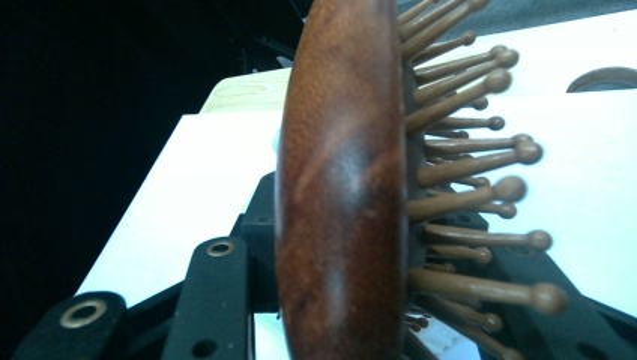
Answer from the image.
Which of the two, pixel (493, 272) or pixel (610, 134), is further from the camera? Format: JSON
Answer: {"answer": "pixel (610, 134)"}
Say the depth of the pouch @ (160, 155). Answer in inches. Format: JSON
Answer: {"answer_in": null}
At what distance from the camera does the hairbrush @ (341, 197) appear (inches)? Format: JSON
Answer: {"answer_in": 2.0}
